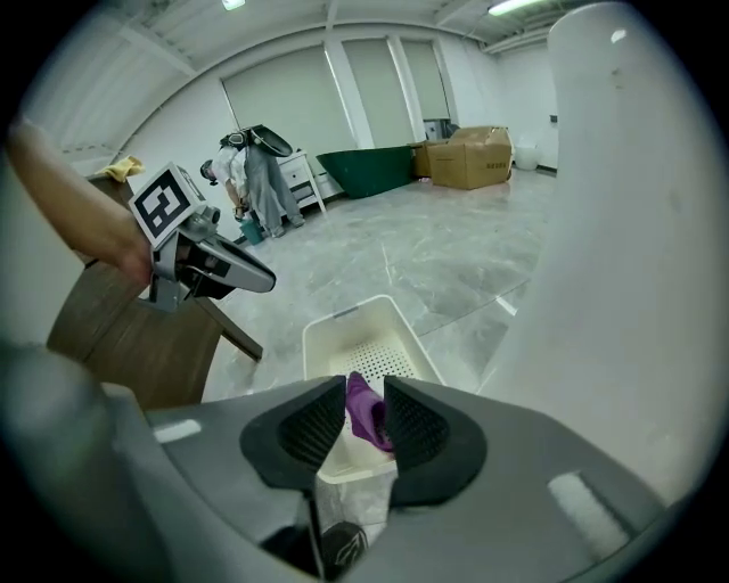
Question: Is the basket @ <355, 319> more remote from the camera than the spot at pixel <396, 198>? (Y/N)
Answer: N

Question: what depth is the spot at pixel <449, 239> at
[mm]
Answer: 873

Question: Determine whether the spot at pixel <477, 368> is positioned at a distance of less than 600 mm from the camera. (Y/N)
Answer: Y

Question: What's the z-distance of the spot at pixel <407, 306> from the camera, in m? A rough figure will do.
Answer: 0.62

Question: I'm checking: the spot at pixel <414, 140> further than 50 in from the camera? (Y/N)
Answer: Y

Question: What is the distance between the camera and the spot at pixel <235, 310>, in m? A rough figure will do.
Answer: 0.97

